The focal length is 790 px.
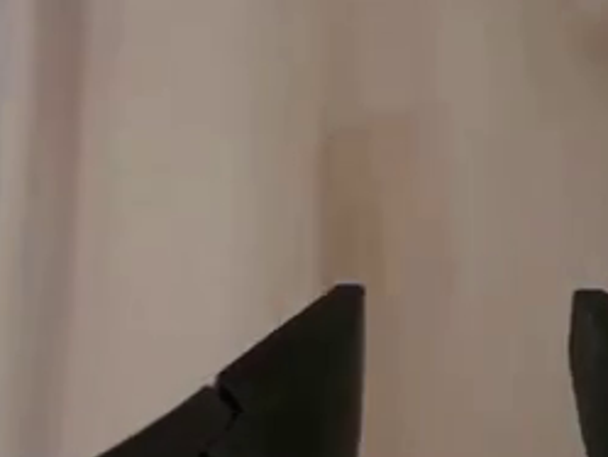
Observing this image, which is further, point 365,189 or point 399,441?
point 365,189

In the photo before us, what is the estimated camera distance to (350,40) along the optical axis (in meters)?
0.280

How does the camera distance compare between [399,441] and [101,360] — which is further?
[101,360]

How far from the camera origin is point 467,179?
9.77 inches

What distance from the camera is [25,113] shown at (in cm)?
35.7

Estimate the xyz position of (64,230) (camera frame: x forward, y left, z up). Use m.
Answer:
(0.331, 0.094, -0.001)

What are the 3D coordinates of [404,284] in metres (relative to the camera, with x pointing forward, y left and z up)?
(0.252, -0.033, -0.018)

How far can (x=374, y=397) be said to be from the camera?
0.250m

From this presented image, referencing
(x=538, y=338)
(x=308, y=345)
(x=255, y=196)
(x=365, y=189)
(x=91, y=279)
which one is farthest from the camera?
(x=91, y=279)

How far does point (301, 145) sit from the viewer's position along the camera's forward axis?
0.282m

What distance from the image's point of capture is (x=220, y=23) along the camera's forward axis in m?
0.312

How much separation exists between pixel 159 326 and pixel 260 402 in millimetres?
230

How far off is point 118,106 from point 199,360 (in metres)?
0.112

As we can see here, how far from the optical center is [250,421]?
70 millimetres

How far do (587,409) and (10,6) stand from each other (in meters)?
0.351

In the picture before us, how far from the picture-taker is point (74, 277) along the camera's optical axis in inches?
12.72

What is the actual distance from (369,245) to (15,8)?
21.7cm

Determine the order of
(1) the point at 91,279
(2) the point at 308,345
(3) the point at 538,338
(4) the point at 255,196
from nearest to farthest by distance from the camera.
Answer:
(2) the point at 308,345 < (3) the point at 538,338 < (4) the point at 255,196 < (1) the point at 91,279

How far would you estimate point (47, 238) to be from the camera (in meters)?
0.335

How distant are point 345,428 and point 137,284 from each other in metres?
0.226

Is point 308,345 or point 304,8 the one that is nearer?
point 308,345

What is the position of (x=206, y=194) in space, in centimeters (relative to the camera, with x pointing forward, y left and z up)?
(29.9, 3.5, 1.3)

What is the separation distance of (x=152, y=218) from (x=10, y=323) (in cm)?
7.7
